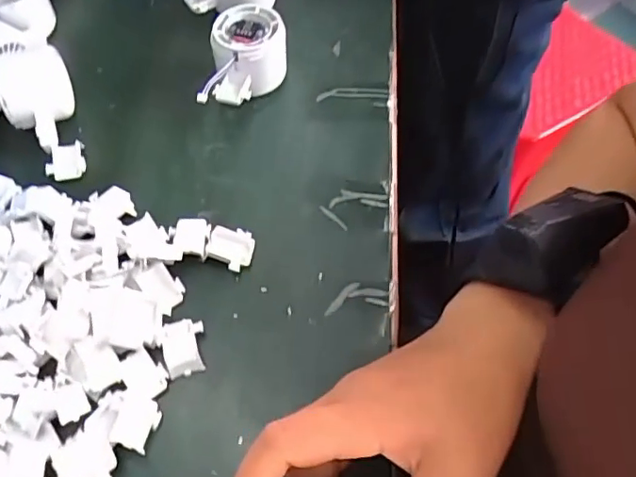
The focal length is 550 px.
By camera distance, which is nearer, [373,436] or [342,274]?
[373,436]

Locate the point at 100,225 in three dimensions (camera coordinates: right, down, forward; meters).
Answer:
(-0.149, -0.009, 0.365)

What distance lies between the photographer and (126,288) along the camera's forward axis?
1.118 feet

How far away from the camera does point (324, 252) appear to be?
0.380m

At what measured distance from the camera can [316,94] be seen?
1.510 ft

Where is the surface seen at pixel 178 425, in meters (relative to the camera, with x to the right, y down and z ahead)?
(-0.082, 0.109, 0.318)

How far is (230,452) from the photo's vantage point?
312mm

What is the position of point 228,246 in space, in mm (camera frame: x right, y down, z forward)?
(-61, 5, 373)

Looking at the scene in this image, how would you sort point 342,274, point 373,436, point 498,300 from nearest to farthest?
point 373,436
point 498,300
point 342,274

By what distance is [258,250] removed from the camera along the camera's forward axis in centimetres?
37.9

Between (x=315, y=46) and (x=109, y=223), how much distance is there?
0.283 meters

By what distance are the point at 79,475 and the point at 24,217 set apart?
0.600ft

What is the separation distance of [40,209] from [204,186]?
11.9 centimetres

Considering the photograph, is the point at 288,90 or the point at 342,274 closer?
the point at 342,274

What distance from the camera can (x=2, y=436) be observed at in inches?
11.80

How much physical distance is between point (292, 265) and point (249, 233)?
38mm

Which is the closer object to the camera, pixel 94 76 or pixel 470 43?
pixel 94 76

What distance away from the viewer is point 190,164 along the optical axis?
424 millimetres

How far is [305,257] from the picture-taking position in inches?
14.86

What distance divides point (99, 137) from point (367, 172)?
21.5cm

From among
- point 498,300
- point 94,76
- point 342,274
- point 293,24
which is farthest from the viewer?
point 293,24

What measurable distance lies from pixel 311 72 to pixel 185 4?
5.32 inches

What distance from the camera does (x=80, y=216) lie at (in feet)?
1.211
